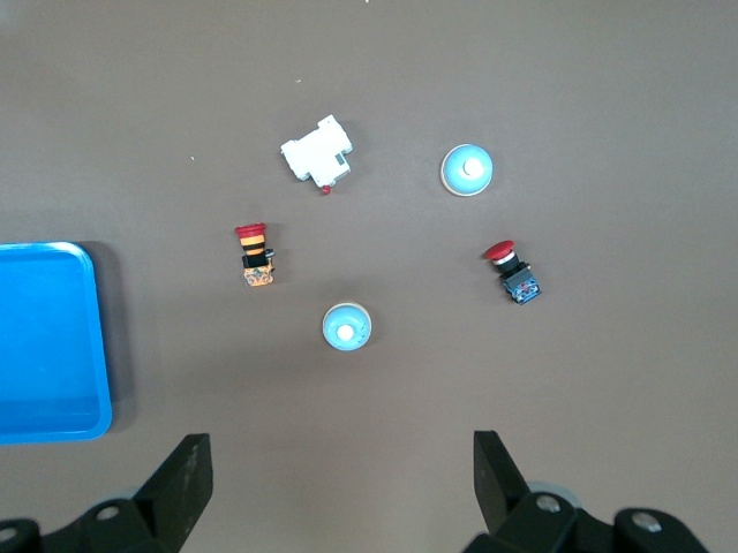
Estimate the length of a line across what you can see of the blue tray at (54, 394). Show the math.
Real span ~ 26.2 cm
Edges: (55, 242), (55, 440)
Span in pixels = 440 - 242 = 198 px
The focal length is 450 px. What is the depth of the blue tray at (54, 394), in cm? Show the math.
Distance from the camera = focal length * real span / span in pixels = 450 * 26.2 / 198 = 59.5 cm
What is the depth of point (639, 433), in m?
0.609
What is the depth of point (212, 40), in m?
0.551
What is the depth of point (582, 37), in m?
0.547
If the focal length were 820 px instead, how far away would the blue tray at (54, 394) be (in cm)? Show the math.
Distance from the camera = focal length * real span / span in pixels = 820 * 26.2 / 198 = 108.5 cm
